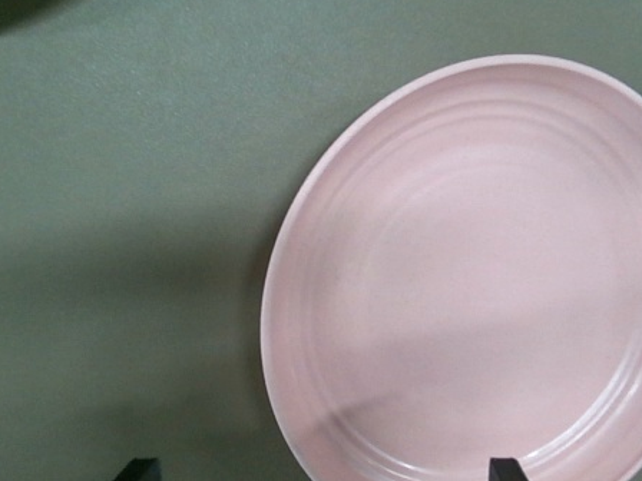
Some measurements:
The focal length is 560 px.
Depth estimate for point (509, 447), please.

I'd estimate 24.3 cm.

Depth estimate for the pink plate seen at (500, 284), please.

I'd estimate 23.3 cm.

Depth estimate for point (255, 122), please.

I'd estimate 20.8 cm.

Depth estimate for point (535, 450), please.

I'd estimate 24.4 cm.

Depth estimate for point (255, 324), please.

I'd estimate 21.8 cm.

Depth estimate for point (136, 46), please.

I'd estimate 19.7 cm.

